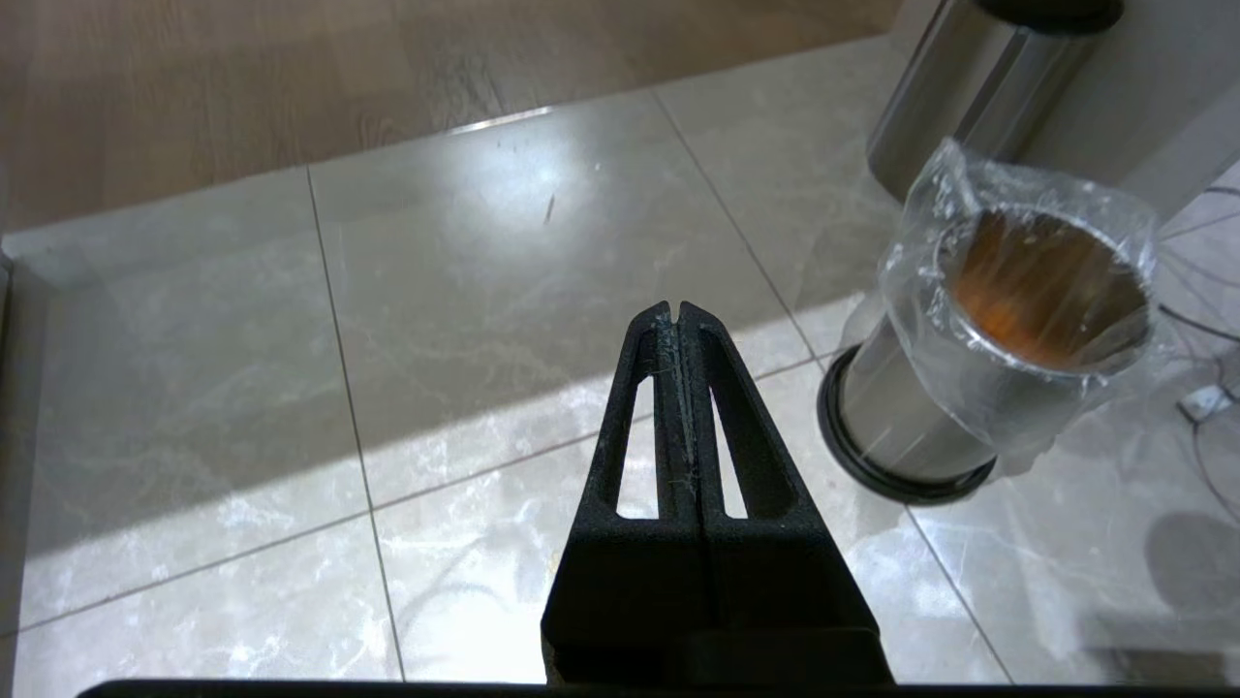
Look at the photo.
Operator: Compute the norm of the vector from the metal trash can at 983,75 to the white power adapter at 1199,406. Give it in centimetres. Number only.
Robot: 52.2
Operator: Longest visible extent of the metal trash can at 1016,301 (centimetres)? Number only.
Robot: 39.2
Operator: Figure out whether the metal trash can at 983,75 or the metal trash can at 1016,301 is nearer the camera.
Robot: metal trash can at 1016,301
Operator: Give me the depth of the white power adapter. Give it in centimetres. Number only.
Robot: 82.4
